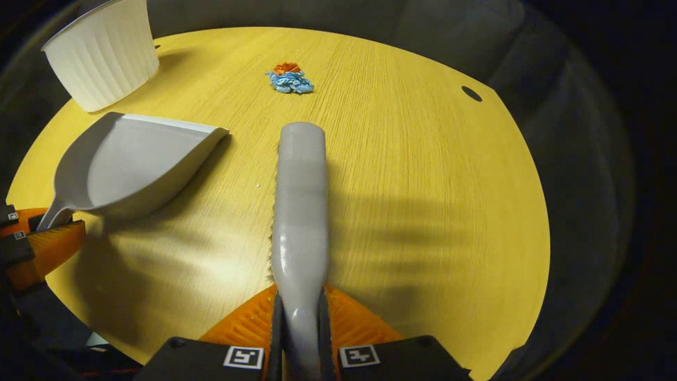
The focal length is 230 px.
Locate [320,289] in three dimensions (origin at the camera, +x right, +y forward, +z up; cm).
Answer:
(-0.8, 11.4, -6.1)

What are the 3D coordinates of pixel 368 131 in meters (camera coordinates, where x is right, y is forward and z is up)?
(0.033, 0.228, 0.070)

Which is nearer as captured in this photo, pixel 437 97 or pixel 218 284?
pixel 218 284

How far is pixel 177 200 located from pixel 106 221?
0.312 ft

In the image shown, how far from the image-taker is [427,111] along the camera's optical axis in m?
0.266

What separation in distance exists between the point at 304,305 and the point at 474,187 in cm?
22.1

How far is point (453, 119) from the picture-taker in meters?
0.272

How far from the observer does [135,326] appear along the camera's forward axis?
0.099 metres

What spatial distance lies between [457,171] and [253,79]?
26.9 centimetres

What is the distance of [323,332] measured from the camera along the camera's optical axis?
8.4 centimetres

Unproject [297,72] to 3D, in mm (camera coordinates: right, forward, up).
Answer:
(-43, 252, 171)

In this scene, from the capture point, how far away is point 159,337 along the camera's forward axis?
0.102 meters

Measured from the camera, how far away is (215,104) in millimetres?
218

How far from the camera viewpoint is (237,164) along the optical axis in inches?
7.30

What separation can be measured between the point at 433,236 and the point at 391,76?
9.92 inches

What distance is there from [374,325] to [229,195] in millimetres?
152

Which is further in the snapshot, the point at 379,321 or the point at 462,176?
the point at 462,176

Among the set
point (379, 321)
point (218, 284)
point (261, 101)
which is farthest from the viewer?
point (261, 101)

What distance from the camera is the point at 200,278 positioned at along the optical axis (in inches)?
5.42

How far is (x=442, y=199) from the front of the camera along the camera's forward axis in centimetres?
20.9

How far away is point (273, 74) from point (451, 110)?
0.245 metres

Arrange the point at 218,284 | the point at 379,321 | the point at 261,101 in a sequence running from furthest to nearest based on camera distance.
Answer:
the point at 261,101, the point at 218,284, the point at 379,321
